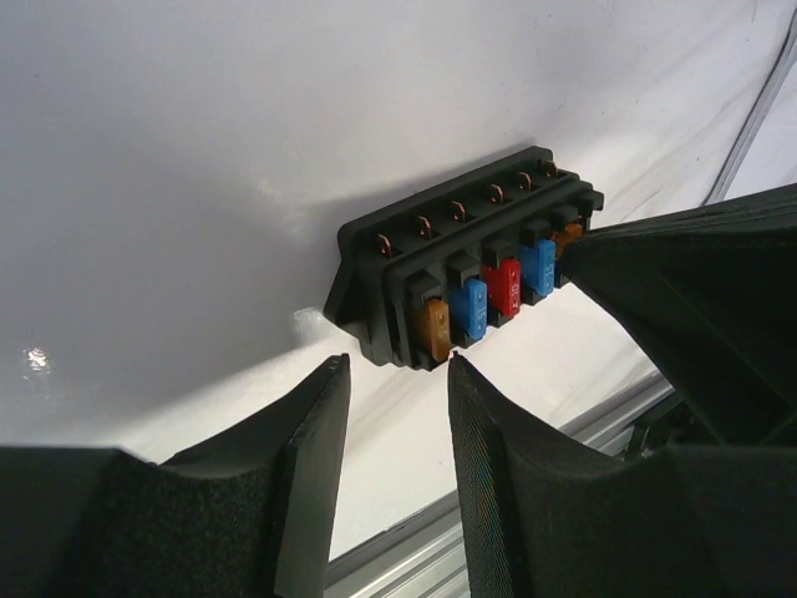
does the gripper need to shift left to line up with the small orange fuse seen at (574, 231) no
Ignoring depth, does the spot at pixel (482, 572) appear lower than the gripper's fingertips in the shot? yes
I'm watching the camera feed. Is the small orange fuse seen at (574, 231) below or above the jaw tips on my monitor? above
